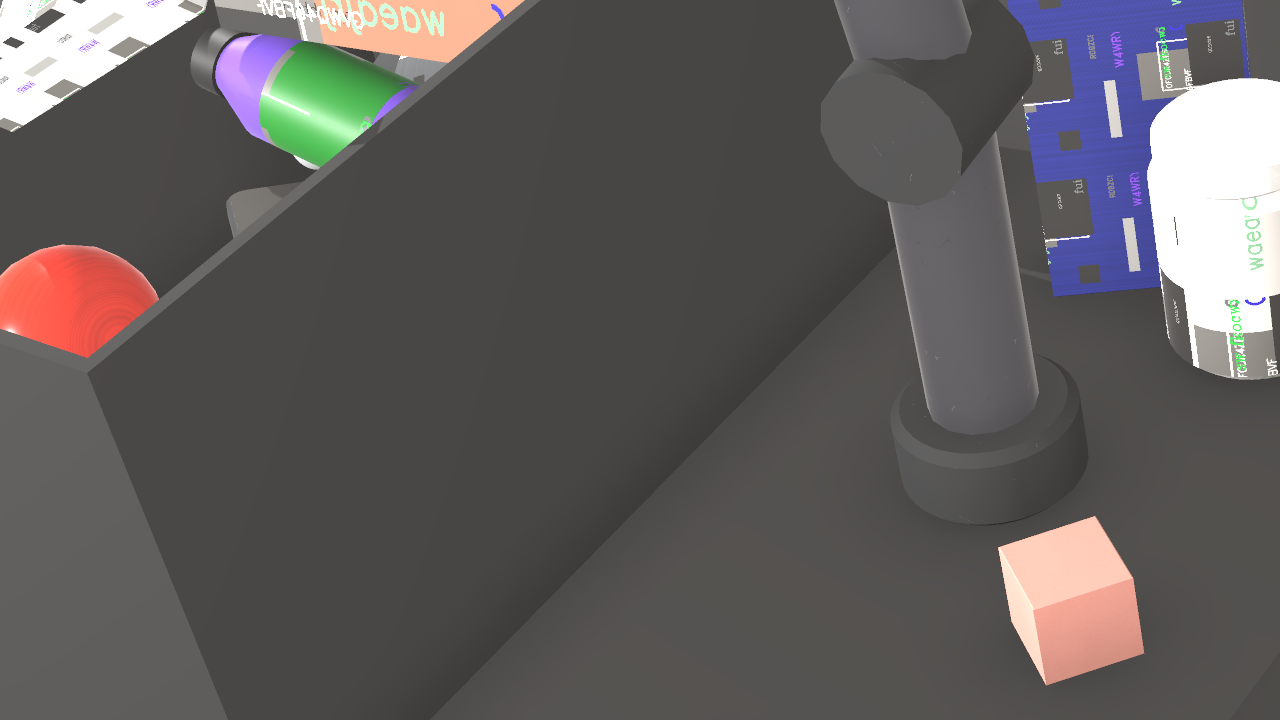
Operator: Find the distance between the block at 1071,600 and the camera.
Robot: 0.989 m
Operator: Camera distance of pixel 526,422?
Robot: 1.067 m
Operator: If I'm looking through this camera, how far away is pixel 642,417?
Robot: 1.123 m
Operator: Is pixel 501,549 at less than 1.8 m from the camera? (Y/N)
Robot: Y
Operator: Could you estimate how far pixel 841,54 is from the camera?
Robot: 1.174 m
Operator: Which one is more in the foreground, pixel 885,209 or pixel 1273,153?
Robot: Pixel 1273,153
